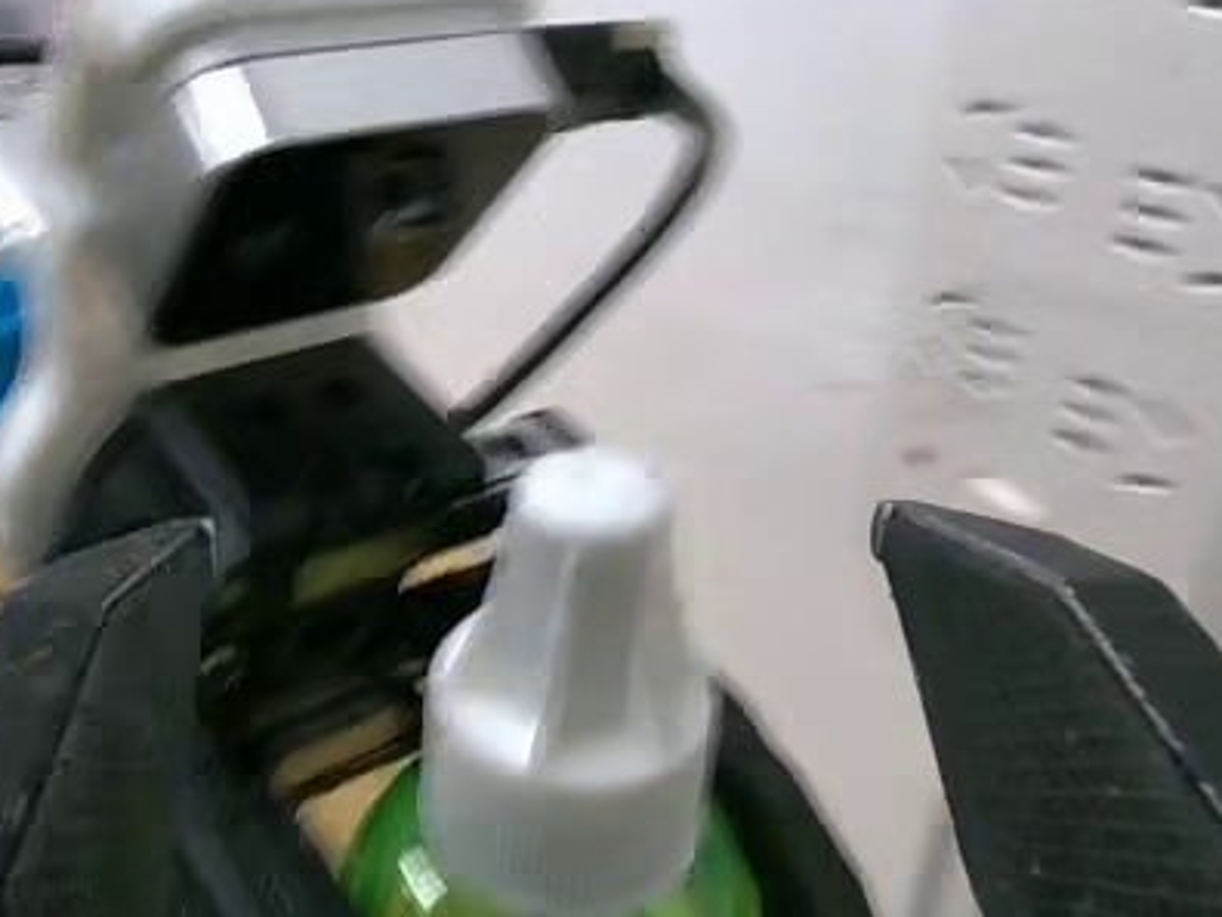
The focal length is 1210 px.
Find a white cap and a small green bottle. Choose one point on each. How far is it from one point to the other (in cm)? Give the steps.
White cap: at (566, 690), depth ≈ 11.0 cm
Small green bottle: at (553, 878), depth ≈ 11.6 cm
Difference in the image plane ≈ 1.9 cm
Depth difference = 11.6 − 11.0 = 0.6 cm
Straight-line distance = √(difference in the image plane² + depth difference²) = √(1.9² + 0.6²) = 2.0 cm
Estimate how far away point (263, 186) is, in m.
0.119
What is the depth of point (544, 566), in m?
0.108
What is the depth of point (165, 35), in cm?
11.5
